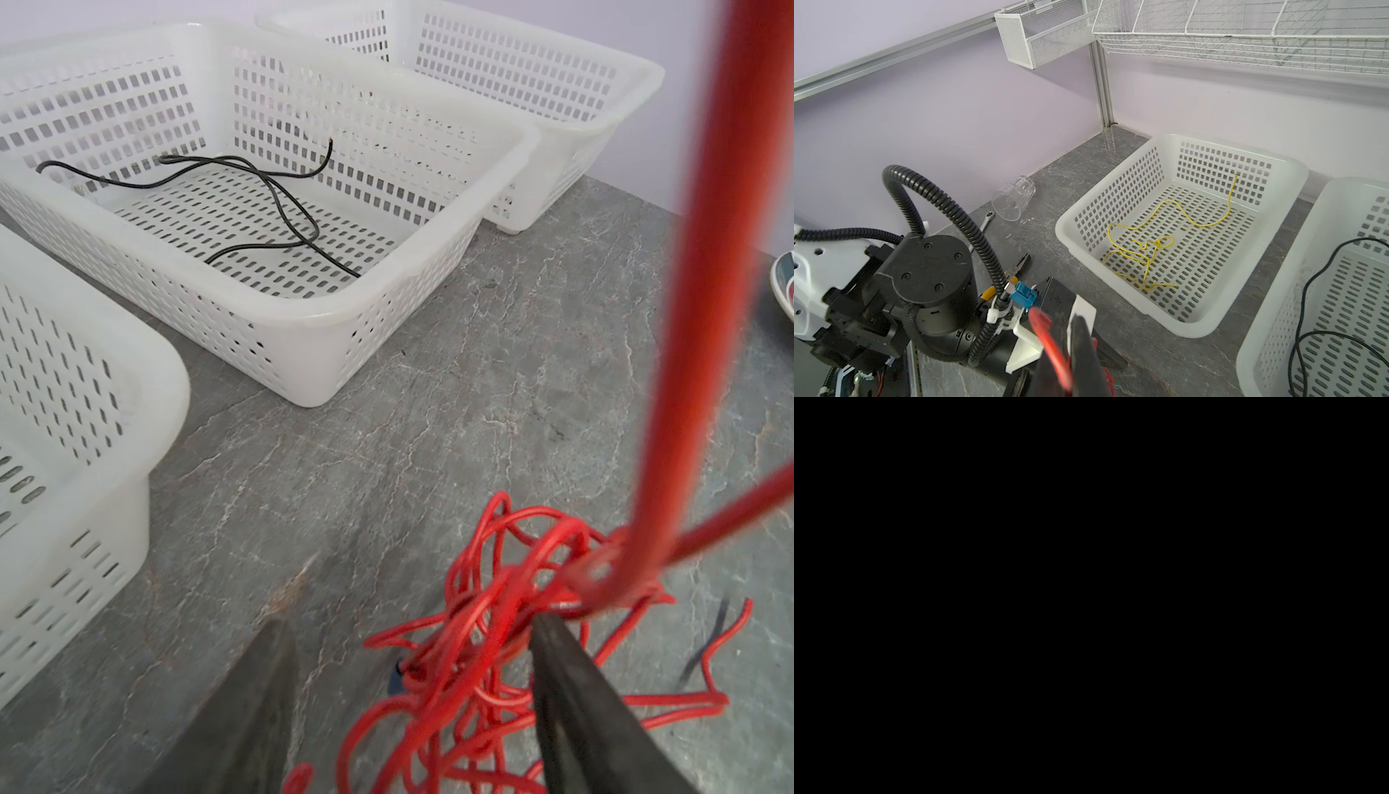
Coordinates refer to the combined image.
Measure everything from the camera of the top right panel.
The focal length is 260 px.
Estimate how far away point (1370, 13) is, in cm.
34.0
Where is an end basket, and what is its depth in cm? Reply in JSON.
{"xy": [1112, 201], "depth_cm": 51.3}
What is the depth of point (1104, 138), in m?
0.820
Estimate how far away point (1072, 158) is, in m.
0.790
